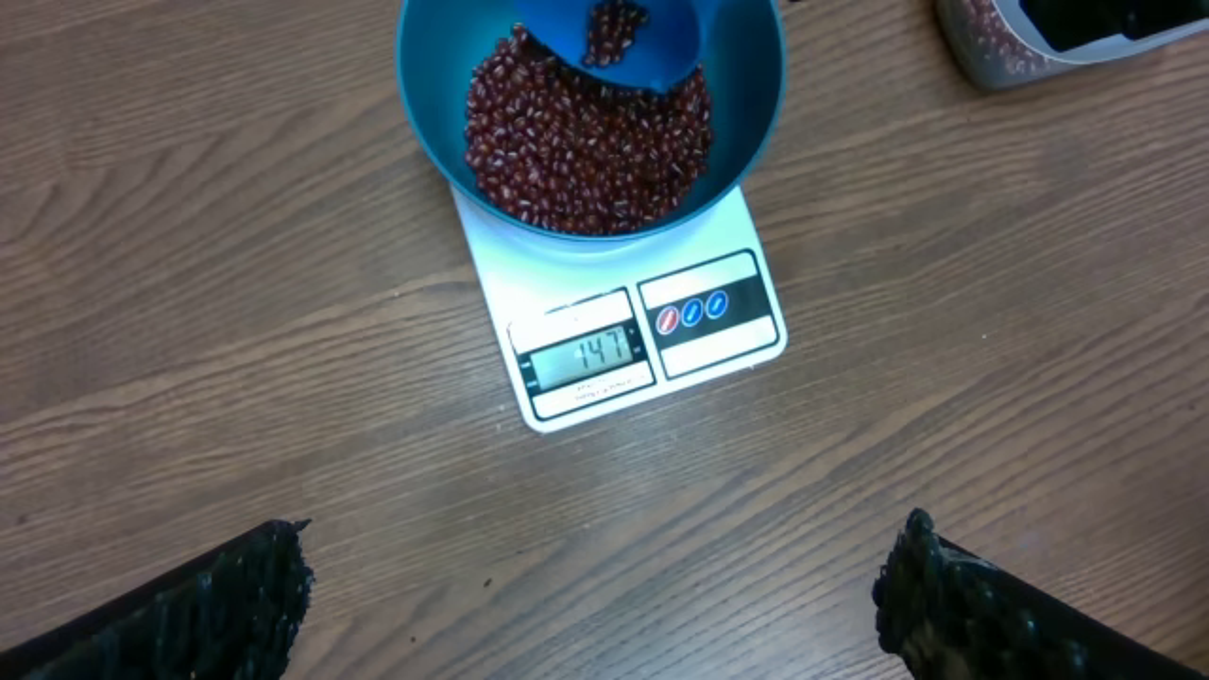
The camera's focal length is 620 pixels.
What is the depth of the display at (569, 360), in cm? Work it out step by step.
Real size ~ 5.3 cm
Opposite edges: (535, 372), (628, 342)
Size in the image = sqrt((628 - 535)**2 + (372 - 342)**2) = 98 px
Distance = focal length * real size / size in the image = 620 * 5.3 / 98 = 33.5 cm
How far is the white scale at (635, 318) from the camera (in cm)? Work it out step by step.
Real size ~ 15.4 cm
Opposite edges: (490, 314), (757, 233)
Size in the image = sqrt((757 - 490)**2 + (314 - 233)**2) = 279 px
Distance = focal length * real size / size in the image = 620 * 15.4 / 279 = 34.2 cm
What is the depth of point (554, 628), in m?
0.334
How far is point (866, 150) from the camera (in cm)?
37.6
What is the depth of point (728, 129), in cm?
31.2
